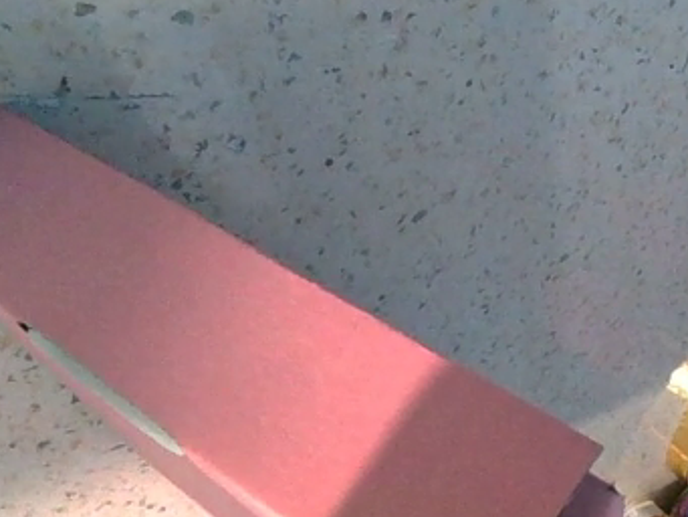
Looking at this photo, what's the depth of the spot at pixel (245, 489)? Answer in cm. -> Around 9.3 cm.
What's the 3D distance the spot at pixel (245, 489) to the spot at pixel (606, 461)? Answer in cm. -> I'd say 40.5 cm.
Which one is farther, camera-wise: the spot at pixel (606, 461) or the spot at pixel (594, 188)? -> The spot at pixel (606, 461), I'd say.
